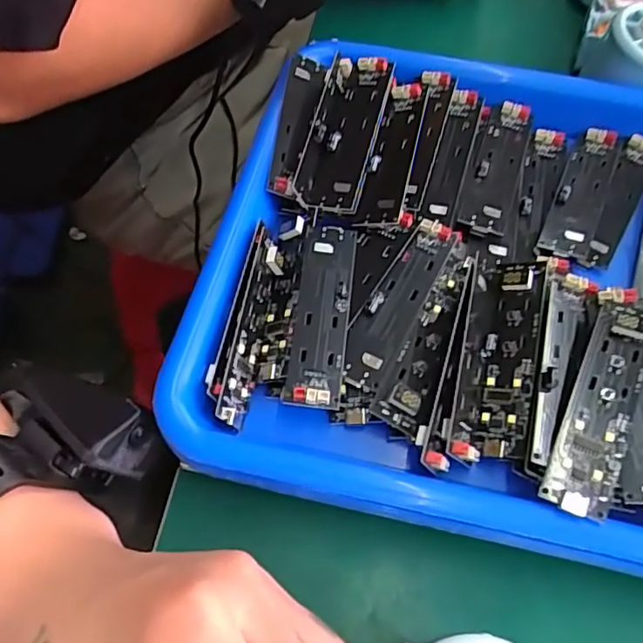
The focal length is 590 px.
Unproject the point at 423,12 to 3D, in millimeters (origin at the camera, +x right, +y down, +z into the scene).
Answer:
(79, -241, 461)

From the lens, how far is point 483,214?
0.30 meters

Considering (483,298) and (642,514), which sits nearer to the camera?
(642,514)

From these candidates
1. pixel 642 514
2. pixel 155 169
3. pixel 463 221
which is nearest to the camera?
pixel 642 514

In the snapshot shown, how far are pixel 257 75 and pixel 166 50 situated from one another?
254mm

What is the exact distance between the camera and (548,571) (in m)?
0.24

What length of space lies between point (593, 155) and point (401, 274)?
0.14 meters

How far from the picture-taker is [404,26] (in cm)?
47.8

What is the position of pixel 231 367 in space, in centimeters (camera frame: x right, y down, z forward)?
(-3.8, 1.9, 24.8)

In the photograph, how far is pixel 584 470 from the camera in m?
0.22

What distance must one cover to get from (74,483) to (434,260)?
0.19 metres

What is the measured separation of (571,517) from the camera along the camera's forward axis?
21.2cm

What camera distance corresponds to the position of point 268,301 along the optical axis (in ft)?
0.91

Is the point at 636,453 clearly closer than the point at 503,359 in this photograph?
Yes

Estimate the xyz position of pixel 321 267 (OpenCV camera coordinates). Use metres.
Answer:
(0.000, -0.026, 0.279)

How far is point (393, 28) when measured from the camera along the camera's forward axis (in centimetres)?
46.4

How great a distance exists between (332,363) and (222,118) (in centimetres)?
39.1

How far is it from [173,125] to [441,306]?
38.9cm

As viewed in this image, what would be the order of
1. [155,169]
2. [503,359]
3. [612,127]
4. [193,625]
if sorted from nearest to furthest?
[193,625] → [503,359] → [612,127] → [155,169]

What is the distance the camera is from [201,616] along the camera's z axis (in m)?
0.16

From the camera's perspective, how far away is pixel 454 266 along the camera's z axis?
28.5cm

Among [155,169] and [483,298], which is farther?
[155,169]

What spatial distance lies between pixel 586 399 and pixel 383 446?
0.08 meters
